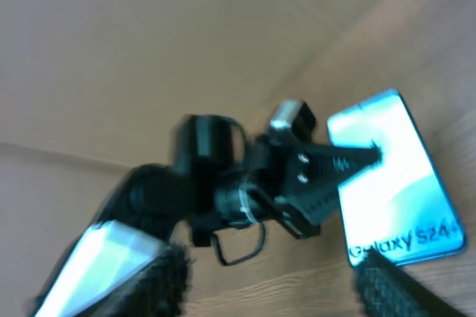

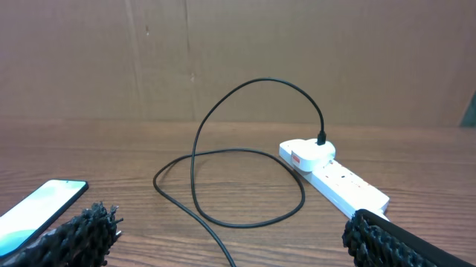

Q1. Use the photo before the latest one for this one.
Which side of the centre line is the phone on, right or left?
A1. Right.

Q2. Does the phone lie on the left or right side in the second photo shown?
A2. Left.

